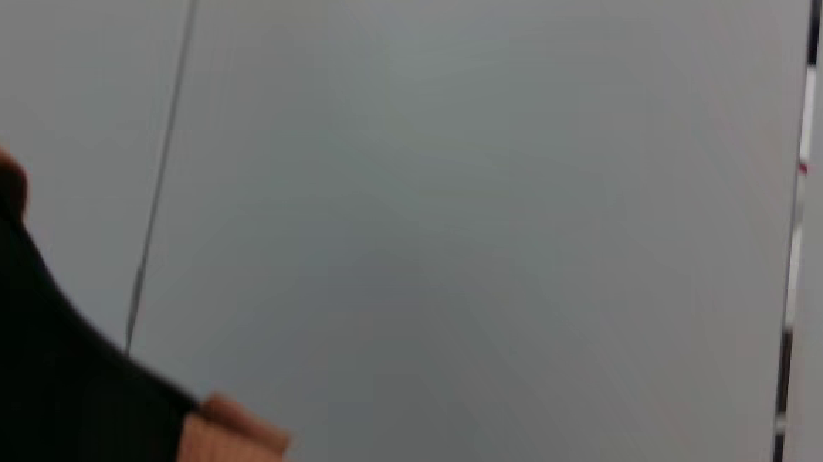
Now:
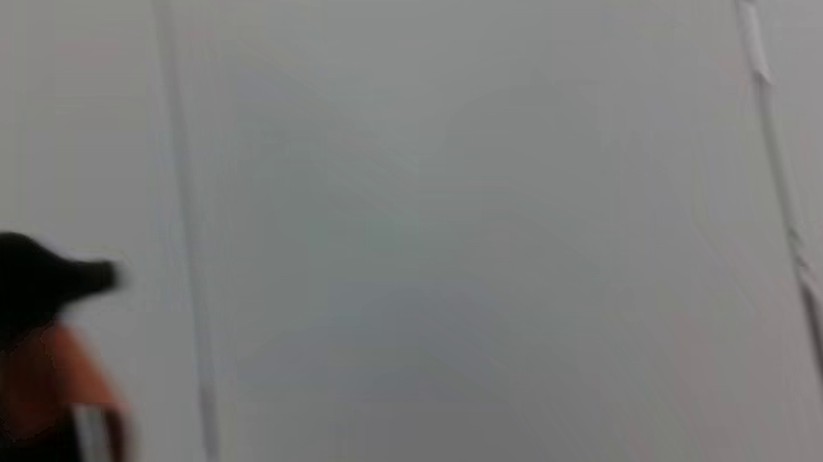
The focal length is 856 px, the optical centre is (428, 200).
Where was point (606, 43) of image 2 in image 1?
[638, 13]
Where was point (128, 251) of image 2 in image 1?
[86, 110]
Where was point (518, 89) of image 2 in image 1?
[535, 40]
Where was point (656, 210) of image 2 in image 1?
[645, 195]
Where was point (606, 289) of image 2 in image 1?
[574, 264]
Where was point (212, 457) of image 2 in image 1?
[126, 340]
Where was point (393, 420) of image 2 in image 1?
[324, 345]
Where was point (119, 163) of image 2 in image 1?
[98, 16]
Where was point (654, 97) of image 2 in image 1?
[673, 80]
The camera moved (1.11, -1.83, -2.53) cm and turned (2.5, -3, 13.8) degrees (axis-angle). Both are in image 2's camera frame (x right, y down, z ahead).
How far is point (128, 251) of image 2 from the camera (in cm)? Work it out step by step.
Match in image 1: (86, 110)
Lens distortion: small
Without the rotation = (86, 110) rotated by (-2.5, 3, -13.8) degrees = (130, 226)
Parallax in y = 226 - 251 = -25 px
Pixels from centre = 226 - 200 = 26 px
Depth = (focal length * move down - pixels from centre * move ahead) / parallax = (856 * (-1.83) - 26 * (-2.53)) / (-25) = (-1566.48 - (-65.78)) / (-25) = -1500.7 / (-25) = 60.0 cm
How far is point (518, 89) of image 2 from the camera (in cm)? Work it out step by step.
Match in image 1: (535, 40)
Lens distortion: small
Without the rotation = (535, 40) rotated by (-2.5, 3, -13.8) degrees = (543, 51)
Parallax in y = 51 - 89 = -38 px
Pixels from centre = 51 - 200 = -149 px
Depth = (focal length * move down - pixels from centre * move ahead) / parallax = (856 * (-1.83) - (-149) * (-2.53)) / (-38) = (-1566.48 - 376.97) / (-38) = -1943.45 / (-38) = 51.1 cm
